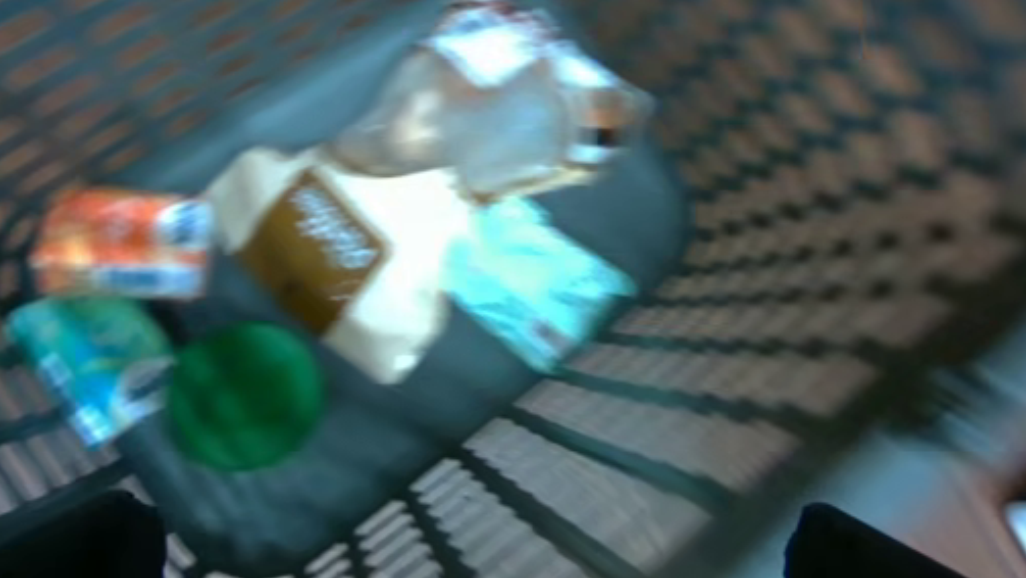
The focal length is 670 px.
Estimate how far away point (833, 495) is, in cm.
16.2
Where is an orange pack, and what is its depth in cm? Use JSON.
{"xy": [125, 242], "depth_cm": 32.5}
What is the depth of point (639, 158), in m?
0.426
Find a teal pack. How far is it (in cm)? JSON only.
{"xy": [533, 284], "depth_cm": 37.7}
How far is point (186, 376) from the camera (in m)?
0.289
